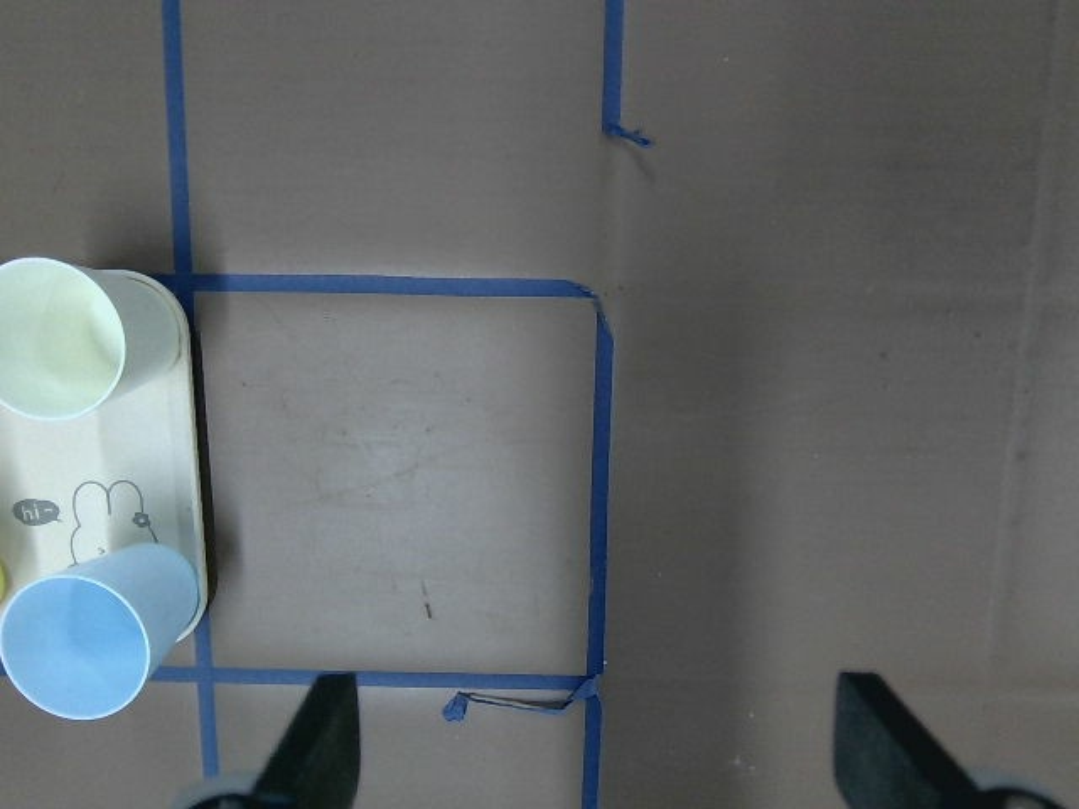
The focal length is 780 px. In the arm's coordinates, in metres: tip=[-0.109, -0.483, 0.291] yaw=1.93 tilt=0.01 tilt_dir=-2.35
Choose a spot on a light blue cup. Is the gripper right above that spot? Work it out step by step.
Light blue cup: at (88, 631)
Spot straight below the gripper: (570, 452)
Error right in the picture ≈ -0.274 m
Error up in the picture ≈ -0.094 m
Picture right, in the arm's axes = (cos(yaw), sin(yaw)) = (cos(1.93), sin(1.93)) = (-0.352, 0.936)
Picture up, in the arm's axes = (-sin(yaw), cos(yaw)) = (-0.936, -0.352)
Move = error right × picture right + error up × picture up = -0.274 × (-0.352, 0.936) + (-0.094) × (-0.936, -0.352) = (0.184, -0.223) m
Target = tip + move = (-0.109, -0.483) + (0.184, -0.223) = (0.075, -0.706) m
Length of the move = √(0.184² + (-0.223)²) = 0.289 m
Lined up (within 0.02 m)? 0.289 ≥ 0.02, so no
